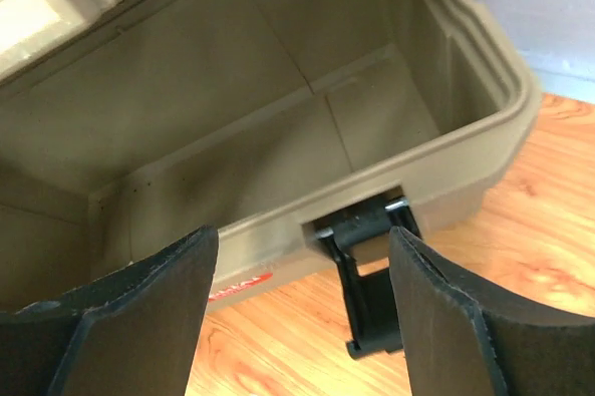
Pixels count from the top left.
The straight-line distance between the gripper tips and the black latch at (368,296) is 0.062m.
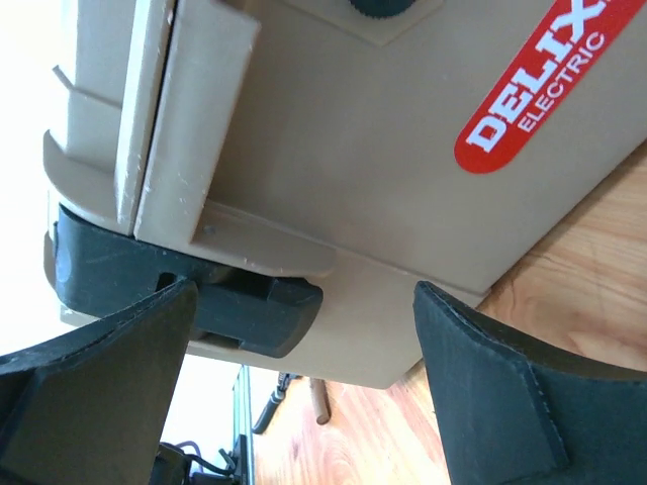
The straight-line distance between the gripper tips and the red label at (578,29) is 0.129m.
